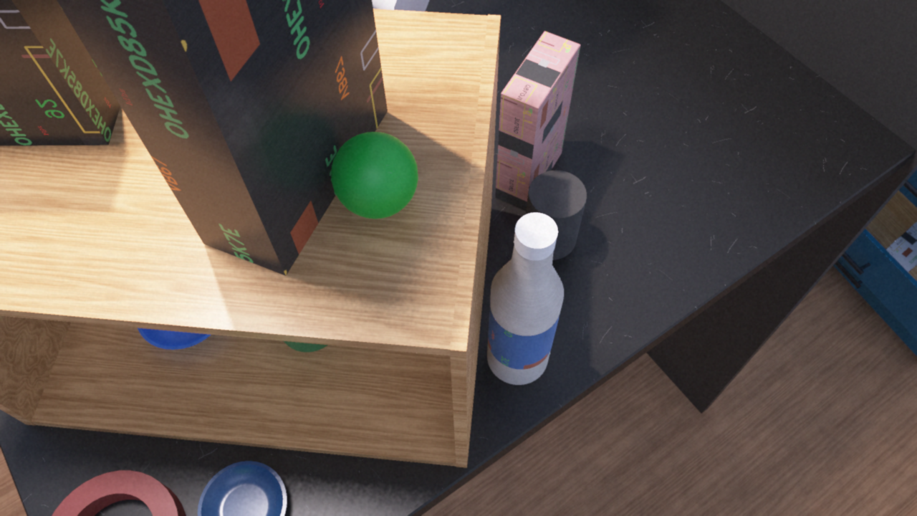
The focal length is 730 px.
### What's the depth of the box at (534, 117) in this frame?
About 674 mm.

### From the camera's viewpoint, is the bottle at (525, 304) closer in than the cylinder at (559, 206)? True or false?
True

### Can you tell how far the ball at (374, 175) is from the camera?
Maybe 437 mm.

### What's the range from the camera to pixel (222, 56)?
Approximately 320 mm.

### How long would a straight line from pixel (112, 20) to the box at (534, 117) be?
Around 432 mm.

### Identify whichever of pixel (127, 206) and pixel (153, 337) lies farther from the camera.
Pixel (153, 337) is farther.

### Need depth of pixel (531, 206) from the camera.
718 mm, roughly.

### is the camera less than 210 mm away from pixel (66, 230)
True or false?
False

